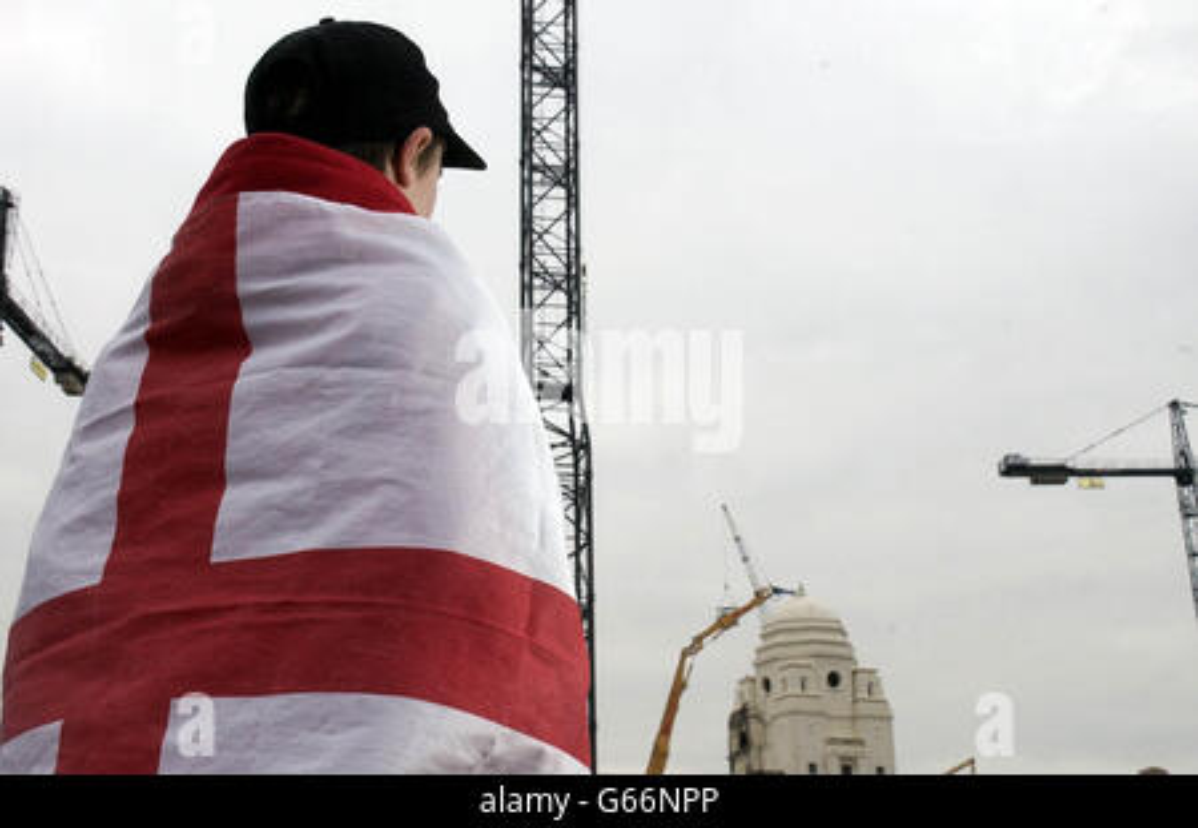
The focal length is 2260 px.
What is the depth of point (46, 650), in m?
2.106
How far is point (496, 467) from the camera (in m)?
2.106
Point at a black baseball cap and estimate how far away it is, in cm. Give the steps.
Pixel: (350, 89)
Endpoints: (254, 70), (485, 163)
Apparent span = √((485 − 254)² + (163 − 70)²) = 249 px
Real span ≈ 23.5 cm
Depth = focal length × real span / apparent span = 2260 × 23.5 / 249 = 213.3 cm
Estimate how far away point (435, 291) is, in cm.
211.0
